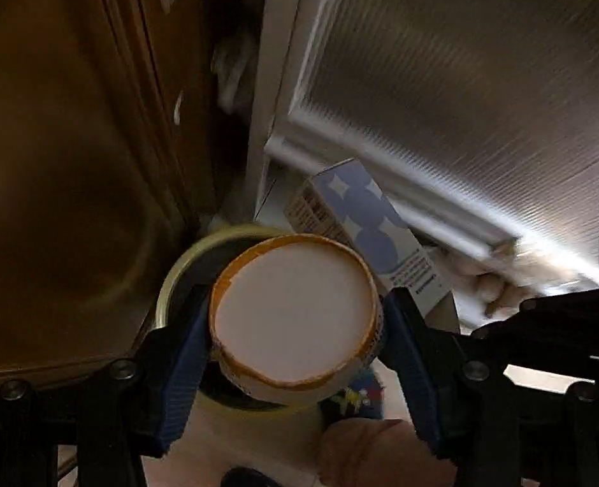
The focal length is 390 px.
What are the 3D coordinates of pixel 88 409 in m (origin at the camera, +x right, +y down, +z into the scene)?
(-0.041, 0.034, 0.064)

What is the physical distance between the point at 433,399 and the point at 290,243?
0.220 feet

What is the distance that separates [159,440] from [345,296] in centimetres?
6.7

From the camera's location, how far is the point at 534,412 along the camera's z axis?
6.9 cm

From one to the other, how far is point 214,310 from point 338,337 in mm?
36

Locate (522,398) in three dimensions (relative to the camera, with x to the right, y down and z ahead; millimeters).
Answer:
(50, 37, 74)

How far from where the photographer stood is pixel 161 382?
0.078 m

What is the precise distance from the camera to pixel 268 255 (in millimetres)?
123

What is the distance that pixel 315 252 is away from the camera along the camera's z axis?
123 millimetres

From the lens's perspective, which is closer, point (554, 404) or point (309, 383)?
point (554, 404)

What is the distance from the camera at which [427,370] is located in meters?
0.084

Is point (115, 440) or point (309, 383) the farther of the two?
point (309, 383)

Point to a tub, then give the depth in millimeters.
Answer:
[294,318], 111 millimeters

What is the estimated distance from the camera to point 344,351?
0.341 feet

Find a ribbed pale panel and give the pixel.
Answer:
(536,12)

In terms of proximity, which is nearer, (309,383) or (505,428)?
(505,428)

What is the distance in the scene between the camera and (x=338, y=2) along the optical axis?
0.198 metres

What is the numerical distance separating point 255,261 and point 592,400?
0.339 feet

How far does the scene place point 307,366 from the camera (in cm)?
10.2
